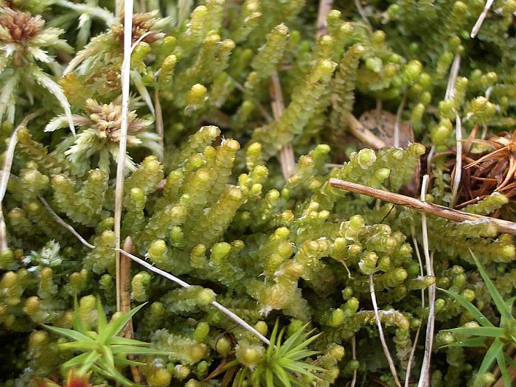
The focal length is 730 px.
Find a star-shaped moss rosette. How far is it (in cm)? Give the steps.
Location: (103, 345)
Edge pixels: (44, 326), (169, 354)
Size in the image = sqrt((169 - 44)^2 + (354 - 326)^2) = 128 px
True size: about 1.8 cm
Depth = focal length * true size / size in the image = 730 * 1.8 / 128 = 10.3 cm
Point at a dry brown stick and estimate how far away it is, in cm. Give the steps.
Location: (127, 300)
Edge pixels: (126, 238), (136, 382)
Size in the image = sqrt((136 - 126)^2 + (382 - 238)^2) = 144 px
True size: about 2.2 cm
Depth = focal length * true size / size in the image = 730 * 2.2 / 144 = 11.2 cm
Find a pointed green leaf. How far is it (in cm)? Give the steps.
Location: (493, 290)
Edge pixels: (469, 250), (509, 319)
Size in the image = sqrt((509 - 469)^2 + (319 - 250)^2) = 80 px
True size: about 1.2 cm
Depth = focal length * true size / size in the image = 730 * 1.2 / 80 = 10.9 cm
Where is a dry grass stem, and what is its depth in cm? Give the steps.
Location: (422, 307)
Edge pixels: (408, 386), (415, 228)
Size in the image = sqrt((415 - 408)^2 + (386 - 228)^2) = 158 px
True size: about 2.4 cm
Depth = focal length * true size / size in the image = 730 * 2.4 / 158 = 11.1 cm
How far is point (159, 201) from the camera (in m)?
0.12
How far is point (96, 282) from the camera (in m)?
0.11
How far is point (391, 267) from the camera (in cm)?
11.6
